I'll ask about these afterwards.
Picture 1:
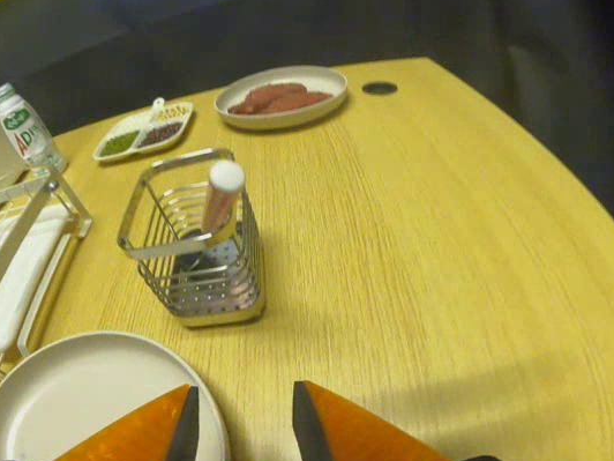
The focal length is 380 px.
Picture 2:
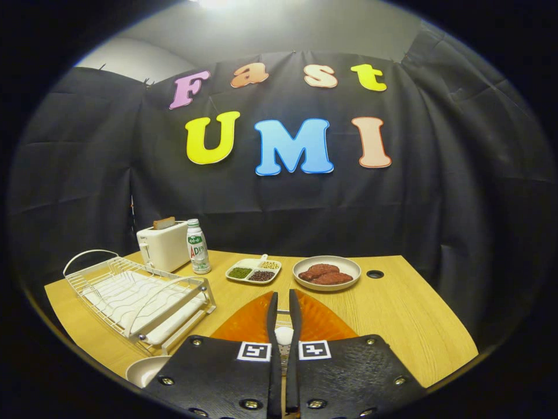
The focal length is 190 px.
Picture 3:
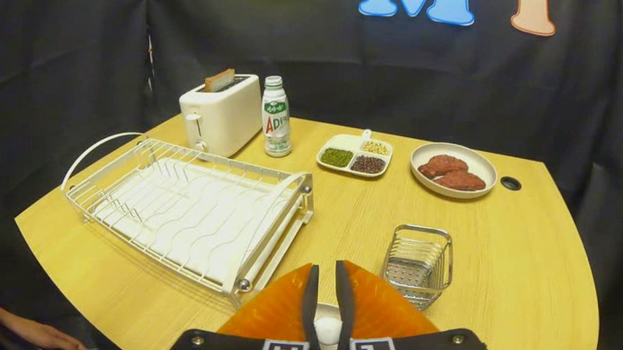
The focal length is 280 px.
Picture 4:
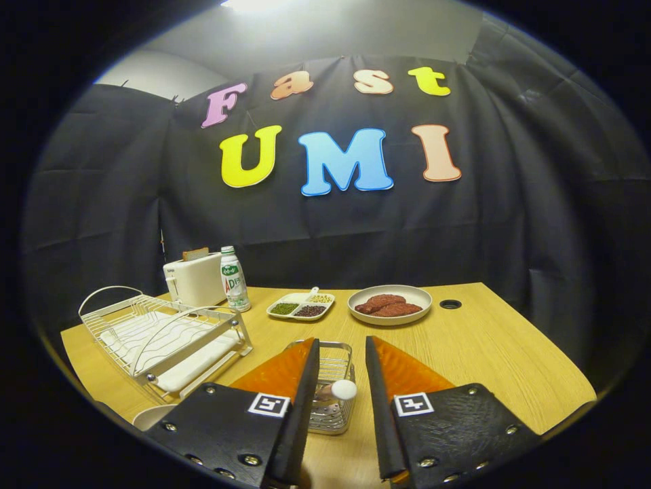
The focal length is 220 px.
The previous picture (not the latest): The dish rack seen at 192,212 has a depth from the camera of 468mm.
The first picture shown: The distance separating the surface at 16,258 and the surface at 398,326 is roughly 411mm.
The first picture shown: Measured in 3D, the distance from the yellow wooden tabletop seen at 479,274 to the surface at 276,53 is 728mm.
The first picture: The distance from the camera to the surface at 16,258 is 343mm.
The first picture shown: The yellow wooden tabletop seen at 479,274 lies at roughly 256mm from the camera.
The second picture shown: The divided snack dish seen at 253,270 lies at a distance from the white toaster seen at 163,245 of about 303mm.
